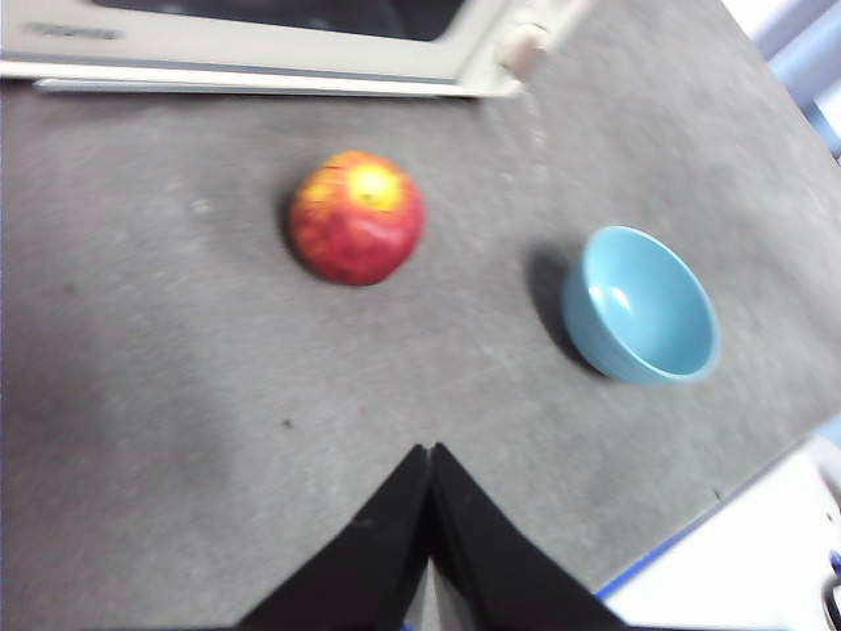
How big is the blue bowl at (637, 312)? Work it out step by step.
Actual size: about 11.3 cm
Edge pixels: (581, 257), (700, 376)
Size in pixels = sqrt((700 - 581)^2 + (376 - 257)^2) = 168 px
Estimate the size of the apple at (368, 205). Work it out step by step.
Actual size: about 7.9 cm
Edge pixels: (308, 266), (403, 171)
Size in pixels = sqrt((403 - 308)^2 + (266 - 171)^2) = 134 px
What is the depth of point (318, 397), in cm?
32.9
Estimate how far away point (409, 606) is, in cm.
9.4
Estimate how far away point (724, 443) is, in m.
0.481
